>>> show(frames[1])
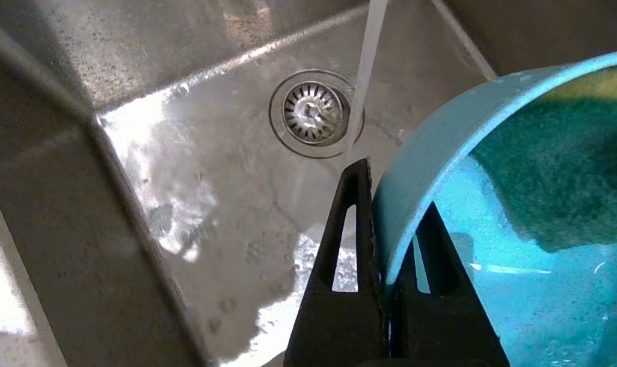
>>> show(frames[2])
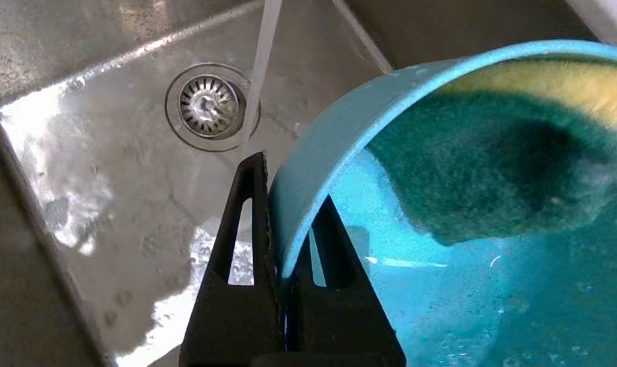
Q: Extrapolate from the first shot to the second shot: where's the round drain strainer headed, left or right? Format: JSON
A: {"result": "left"}
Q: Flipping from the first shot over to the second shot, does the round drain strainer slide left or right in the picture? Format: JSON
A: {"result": "left"}
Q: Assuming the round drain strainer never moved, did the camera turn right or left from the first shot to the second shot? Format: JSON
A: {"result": "right"}
